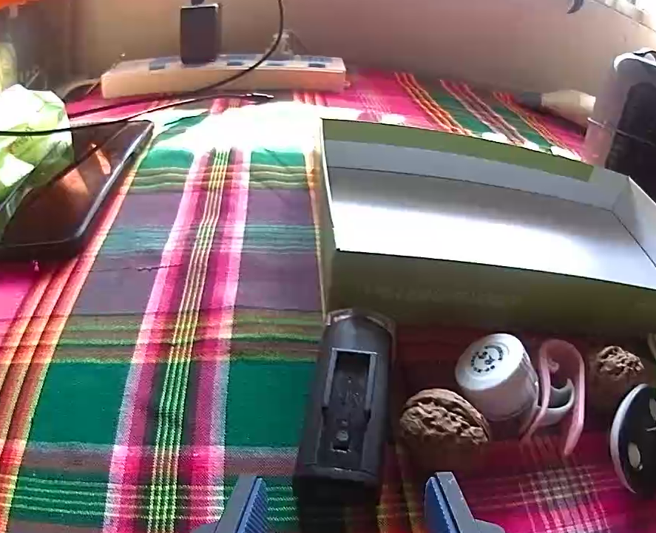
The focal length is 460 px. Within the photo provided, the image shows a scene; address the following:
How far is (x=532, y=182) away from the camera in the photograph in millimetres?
303

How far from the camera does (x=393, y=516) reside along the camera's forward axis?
0.401 feet

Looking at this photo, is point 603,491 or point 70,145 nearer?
point 603,491

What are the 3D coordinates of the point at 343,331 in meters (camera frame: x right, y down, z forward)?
(0.005, 0.022, 0.154)

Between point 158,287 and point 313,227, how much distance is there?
86 mm

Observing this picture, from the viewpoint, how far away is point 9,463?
0.394 ft

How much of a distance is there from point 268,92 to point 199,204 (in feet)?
0.752

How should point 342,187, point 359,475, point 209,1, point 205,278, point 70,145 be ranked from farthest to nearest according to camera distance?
point 209,1 → point 70,145 → point 342,187 → point 205,278 → point 359,475

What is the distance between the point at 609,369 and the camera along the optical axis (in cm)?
15.0

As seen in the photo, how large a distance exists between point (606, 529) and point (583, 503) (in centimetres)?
1.4

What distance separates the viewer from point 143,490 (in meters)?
0.121

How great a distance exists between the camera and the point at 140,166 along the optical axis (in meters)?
0.286

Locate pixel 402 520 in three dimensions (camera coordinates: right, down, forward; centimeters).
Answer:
(2.3, 7.6, 12.1)

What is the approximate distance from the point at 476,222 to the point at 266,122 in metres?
0.192

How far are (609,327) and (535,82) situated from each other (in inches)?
21.44

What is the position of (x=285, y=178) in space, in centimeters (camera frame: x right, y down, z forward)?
(-2.6, -5.5, 28.0)

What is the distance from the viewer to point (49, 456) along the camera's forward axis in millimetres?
125

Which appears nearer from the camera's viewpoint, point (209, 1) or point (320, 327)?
point (320, 327)

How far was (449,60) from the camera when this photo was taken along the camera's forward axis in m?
0.588

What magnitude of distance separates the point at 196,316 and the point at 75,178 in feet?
0.509

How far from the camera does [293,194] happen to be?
0.267 metres

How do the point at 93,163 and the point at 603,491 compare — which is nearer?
the point at 603,491

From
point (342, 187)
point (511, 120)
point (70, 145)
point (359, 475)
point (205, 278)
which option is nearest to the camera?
point (359, 475)
